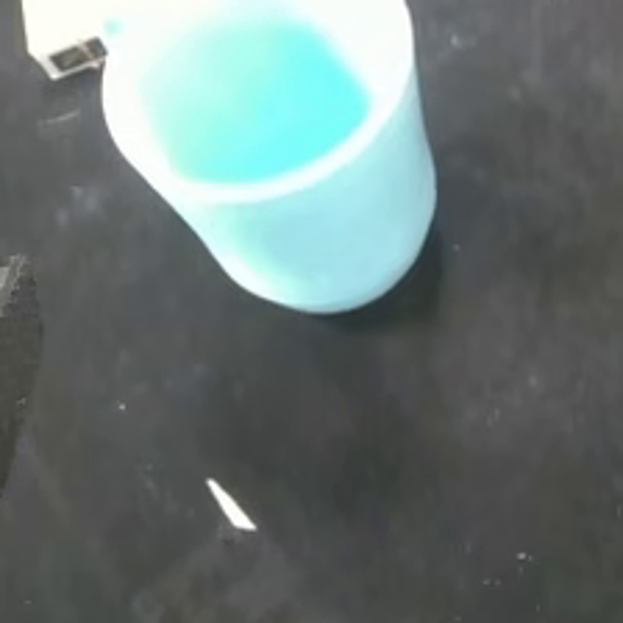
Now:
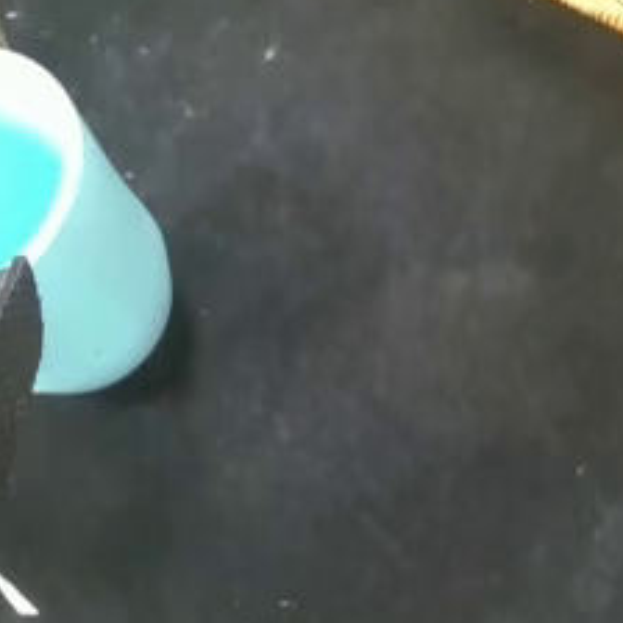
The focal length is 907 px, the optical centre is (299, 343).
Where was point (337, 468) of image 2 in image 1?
[592, 425]
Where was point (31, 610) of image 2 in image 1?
[249, 524]
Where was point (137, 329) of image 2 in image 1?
[388, 255]
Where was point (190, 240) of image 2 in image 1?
[447, 172]
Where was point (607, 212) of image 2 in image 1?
out of view
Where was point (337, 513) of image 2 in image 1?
[588, 471]
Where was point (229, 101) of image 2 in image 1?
[501, 34]
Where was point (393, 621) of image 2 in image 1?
out of view
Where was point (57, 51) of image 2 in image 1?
out of view
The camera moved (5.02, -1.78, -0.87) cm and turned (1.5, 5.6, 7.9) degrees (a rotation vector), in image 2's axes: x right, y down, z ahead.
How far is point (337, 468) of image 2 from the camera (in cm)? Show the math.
Same point in image 1: (592, 425)
Lens distortion: small
Corrected for the turn = (592, 425) rotated by (-1.5, -5.6, -7.9) degrees = (507, 412)
Disparity in x = 507 - 337 = 170 px
Pixels from centre = 507 - 299 = 208 px
Depth = (focal length * move right - pixels from centre * move ahead) / disparity = (907 * 5.02 - 208 * (-0.87)) / 170 = (4553.14 - (-180.96)) / 170 = 4734.1 / 170 = 27.8 cm
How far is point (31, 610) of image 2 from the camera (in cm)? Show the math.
Same point in image 1: (249, 524)
Lens distortion: small
Corrected for the turn = (249, 524) rotated by (-1.5, -5.6, -7.9) degrees = (187, 562)
Disparity in x = 187 - 31 = 156 px
Pixels from centre = 187 - 299 = -112 px
Depth = (focal length * move right - pixels from centre * move ahead) / disparity = (907 * 5.02 - (-112) * (-0.87)) / 156 = (4553.14 - 97.44) / 156 = 4455.7 / 156 = 28.6 cm
